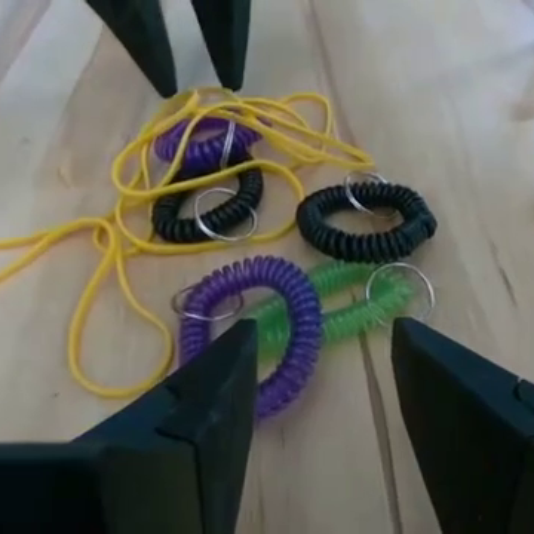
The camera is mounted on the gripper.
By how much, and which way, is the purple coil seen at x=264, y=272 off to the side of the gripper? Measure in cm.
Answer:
1.9cm left
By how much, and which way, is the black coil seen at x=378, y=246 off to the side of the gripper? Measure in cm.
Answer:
2.0cm right
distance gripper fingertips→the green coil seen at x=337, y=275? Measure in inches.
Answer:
2.4in
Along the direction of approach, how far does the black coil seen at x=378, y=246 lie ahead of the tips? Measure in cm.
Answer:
6.4cm
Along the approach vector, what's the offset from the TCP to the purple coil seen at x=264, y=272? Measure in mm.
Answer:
52mm
